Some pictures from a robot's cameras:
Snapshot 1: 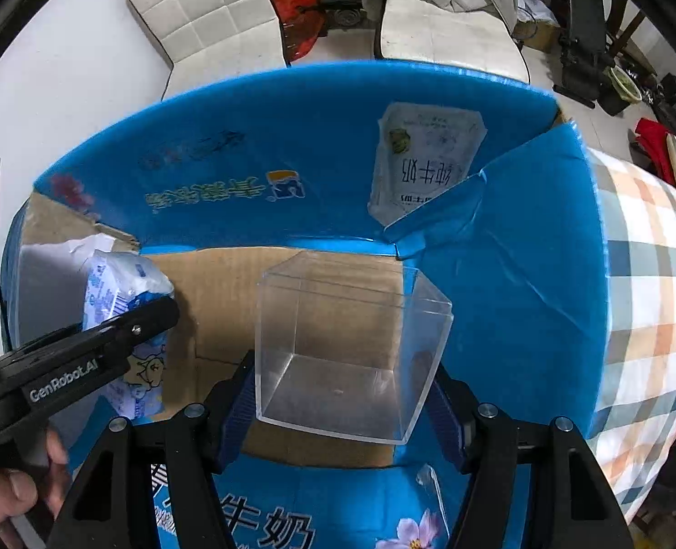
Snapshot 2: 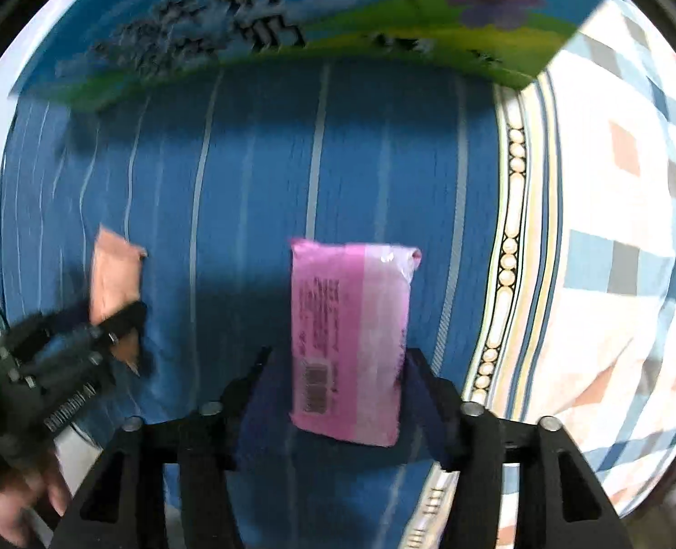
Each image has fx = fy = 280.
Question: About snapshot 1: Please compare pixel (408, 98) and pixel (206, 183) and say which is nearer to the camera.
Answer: Pixel (408, 98) is closer.

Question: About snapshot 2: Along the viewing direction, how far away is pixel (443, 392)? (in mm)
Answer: 75 mm from the camera.

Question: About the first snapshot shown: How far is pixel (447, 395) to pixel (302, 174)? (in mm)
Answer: Somewhere around 111 mm.

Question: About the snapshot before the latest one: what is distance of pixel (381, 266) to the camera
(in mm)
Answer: Pixel (381, 266) sits about 176 mm away.

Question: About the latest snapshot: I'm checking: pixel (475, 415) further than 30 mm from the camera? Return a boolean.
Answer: True

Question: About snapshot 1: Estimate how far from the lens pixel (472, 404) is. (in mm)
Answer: It's roughly 76 mm from the lens.

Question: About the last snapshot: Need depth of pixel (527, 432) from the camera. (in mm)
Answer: 55 mm.

